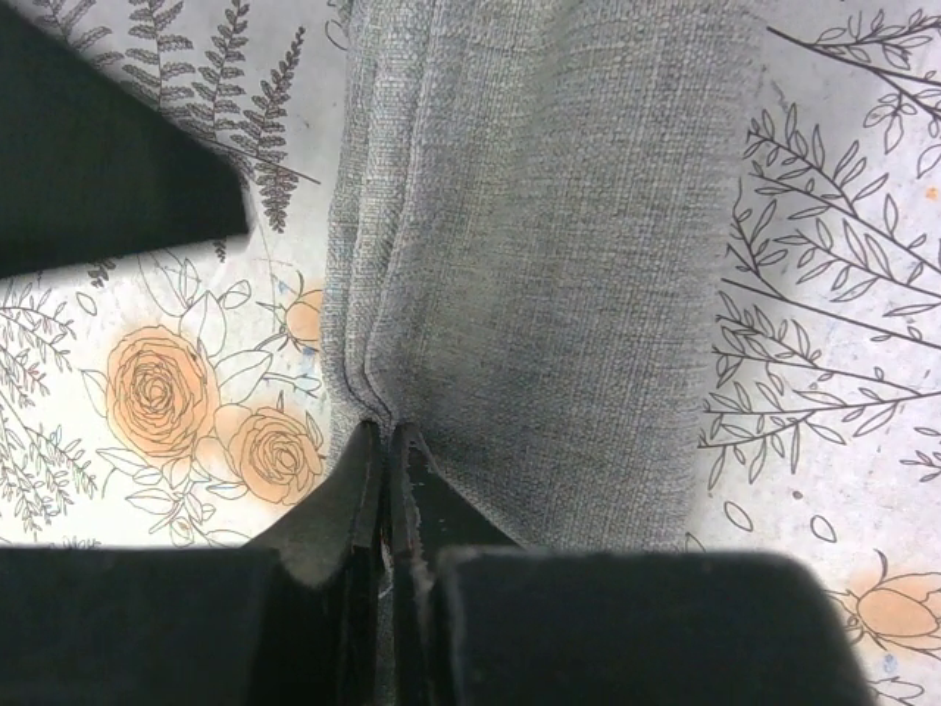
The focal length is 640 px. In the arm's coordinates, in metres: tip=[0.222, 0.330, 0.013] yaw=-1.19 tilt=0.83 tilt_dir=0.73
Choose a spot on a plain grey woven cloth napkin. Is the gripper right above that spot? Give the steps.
Plain grey woven cloth napkin: at (541, 252)
Where the gripper would land: (402, 429)
Error right in the image ~ 0.035 m
Error up in the image ~ 0.042 m
Image right, in the arm's axes = (cos(yaw), sin(yaw)) = (cos(-1.19), sin(-1.19)) = (0.372, -0.928)
Image up, in the arm's axes = (-sin(yaw), cos(yaw)) = (0.928, 0.372)
Move = error right * image right + error up * image up = 0.035 * (0.372, -0.928) + 0.042 * (0.928, 0.372) = (0.052, -0.017) m
New position = tip + move = (0.222, 0.330) + (0.052, -0.017) = (0.274, 0.313) m
Distance to move = sqrt(0.052**2 + (-0.017)**2) = 0.055 m
Lined up (within 0.02 m)? 0.055 >= 0.02, so no
